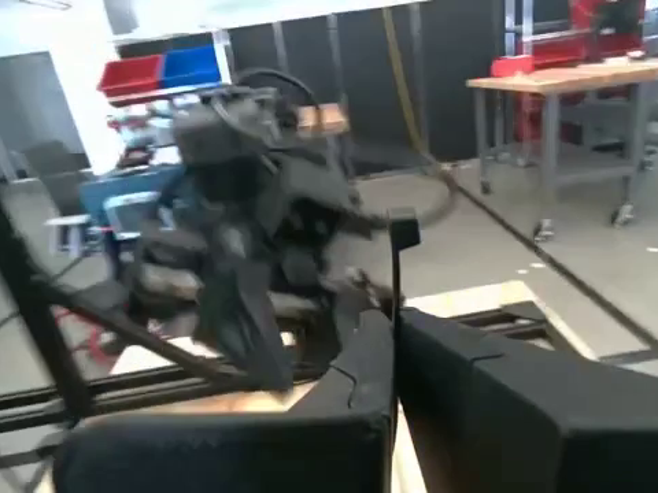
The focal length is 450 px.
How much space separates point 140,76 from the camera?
354.7cm

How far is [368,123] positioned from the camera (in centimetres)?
428.6

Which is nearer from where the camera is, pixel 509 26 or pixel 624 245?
pixel 624 245

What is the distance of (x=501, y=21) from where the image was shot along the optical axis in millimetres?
4057

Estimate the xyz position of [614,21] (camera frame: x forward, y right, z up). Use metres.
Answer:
(3.710, 2.485, 1.960)

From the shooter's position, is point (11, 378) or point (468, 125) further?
point (468, 125)

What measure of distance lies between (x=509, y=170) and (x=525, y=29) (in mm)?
1301

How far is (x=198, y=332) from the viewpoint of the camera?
0.263m

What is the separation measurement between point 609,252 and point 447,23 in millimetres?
2653

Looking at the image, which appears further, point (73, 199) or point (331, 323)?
point (73, 199)

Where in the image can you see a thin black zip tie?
(398, 267)

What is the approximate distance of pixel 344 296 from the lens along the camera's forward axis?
288 millimetres

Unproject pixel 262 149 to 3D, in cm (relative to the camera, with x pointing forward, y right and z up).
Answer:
(31.0, -4.6, 6.7)

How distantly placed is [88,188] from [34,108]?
251.5 centimetres

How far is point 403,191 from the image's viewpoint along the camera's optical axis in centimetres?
412.4

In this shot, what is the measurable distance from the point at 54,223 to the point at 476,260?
2.553 m

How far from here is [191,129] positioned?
0.987 feet

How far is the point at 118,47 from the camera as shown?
4.221m
